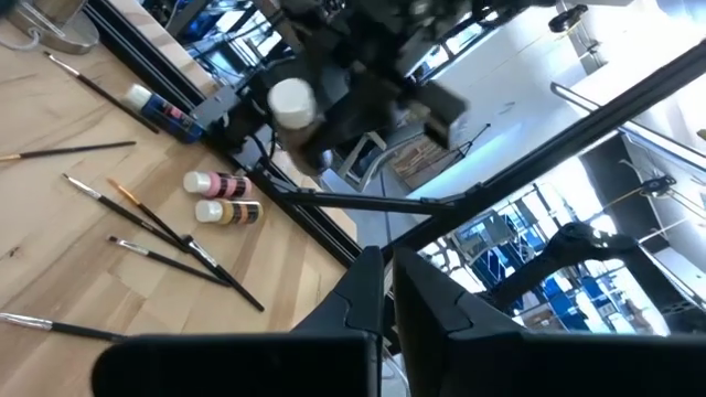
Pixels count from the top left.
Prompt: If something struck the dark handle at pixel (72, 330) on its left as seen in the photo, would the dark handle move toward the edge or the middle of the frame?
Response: the middle

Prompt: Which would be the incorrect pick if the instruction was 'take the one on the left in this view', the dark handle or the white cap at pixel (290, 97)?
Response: the white cap

